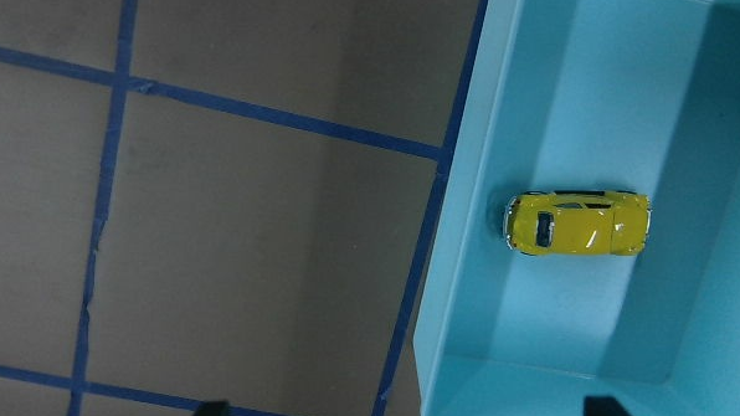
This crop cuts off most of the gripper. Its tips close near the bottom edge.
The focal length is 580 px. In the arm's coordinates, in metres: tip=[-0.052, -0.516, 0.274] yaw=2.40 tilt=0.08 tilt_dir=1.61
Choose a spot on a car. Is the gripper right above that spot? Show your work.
Car: pixel (563, 221)
Going straight down, the gripper lands at: (354, 215)
Error right in the image ≈ 0.146 m
Error up in the image ≈ -0.002 m
Image right, in the arm's axes = (cos(yaw), sin(yaw)) = (cos(2.40), sin(2.40)) = (-0.737, 0.675)
Image up, in the arm's axes = (-sin(yaw), cos(yaw)) = (-0.675, -0.737)
Move = error right × image right + error up × image up = 0.146 × (-0.737, 0.675) + (-0.002) × (-0.675, -0.737) = (-0.106, 0.100) m
Goal = tip + move = (-0.052, -0.516) + (-0.106, 0.100) = (-0.158, -0.416) m
Length of the move = √((-0.106)² + 0.100²) = 0.146 m
Lined up (within 0.02 m)? 0.146 ≥ 0.02, so no
